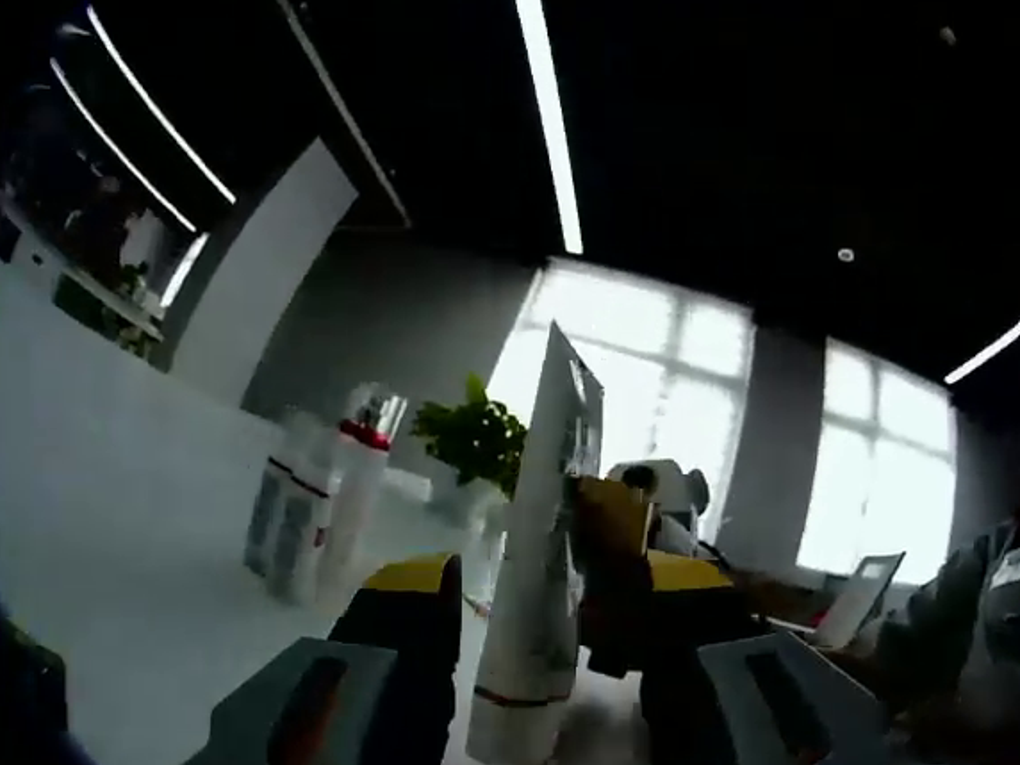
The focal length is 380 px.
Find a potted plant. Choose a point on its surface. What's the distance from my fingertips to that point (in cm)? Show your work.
Where the fingertips would meet: at (529, 528), depth ≈ 12.4 cm
Potted plant: at (477, 435), depth ≈ 97.0 cm
Forward = object depth − fingertip depth = 97.0 − 12.4 = 84.6 cm
Right of the fingertips ≈ -15.3 cm
Down from the fingertips ≈ 9.0 cm
Straight-line distance = √(forward² + right² + down²) = √(84.6² + (-15.3)² + 9.0²) = 86.4 cm
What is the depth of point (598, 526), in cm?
12.6
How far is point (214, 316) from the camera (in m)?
1.80
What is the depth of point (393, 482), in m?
1.08
